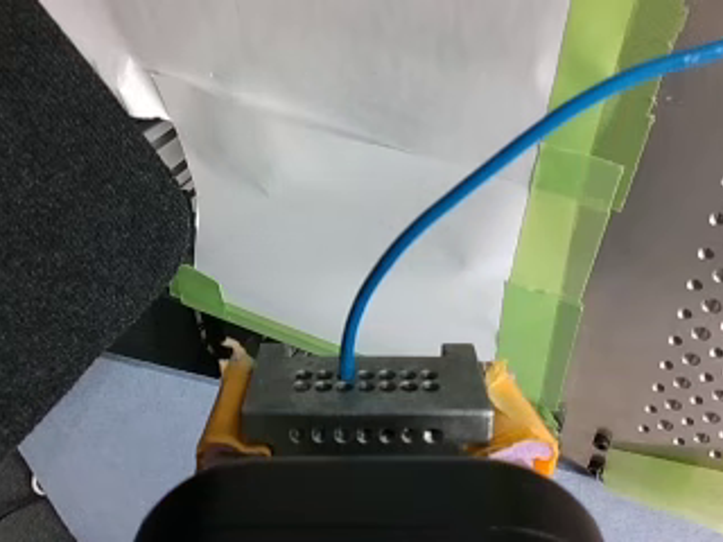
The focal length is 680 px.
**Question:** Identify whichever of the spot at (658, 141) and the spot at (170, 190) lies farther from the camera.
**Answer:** spot at (170, 190)

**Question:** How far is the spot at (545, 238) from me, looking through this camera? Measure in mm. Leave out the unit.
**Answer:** 354

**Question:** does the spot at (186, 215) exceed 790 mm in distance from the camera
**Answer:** no

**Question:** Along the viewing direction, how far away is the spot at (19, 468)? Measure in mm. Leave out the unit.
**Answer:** 731

